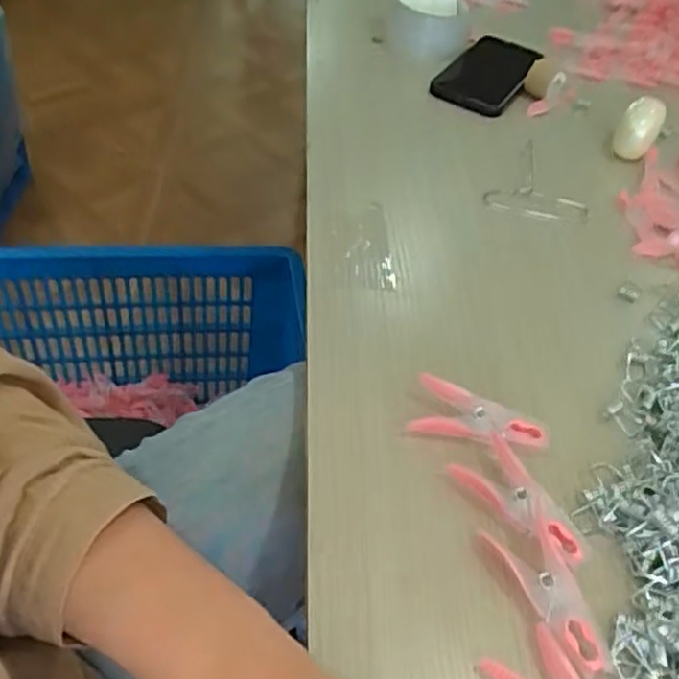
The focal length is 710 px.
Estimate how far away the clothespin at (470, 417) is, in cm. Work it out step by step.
Endpoints: (420, 374), (546, 444)
Actual size ≈ 8.1 cm
Size in the image = √((546 - 420)² + (444 - 374)²) = 144 px
Distance = focal length × actual size / size in the image = 710 × 8.1 / 144 = 39.9 cm
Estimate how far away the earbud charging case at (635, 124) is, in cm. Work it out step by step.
Endpoints: (657, 97), (622, 159)
Actual size ≈ 6.5 cm
Size in the image = √((657 - 622)² + (159 - 97)²) = 71 px
Distance = focal length × actual size / size in the image = 710 × 6.5 / 71 = 65.0 cm
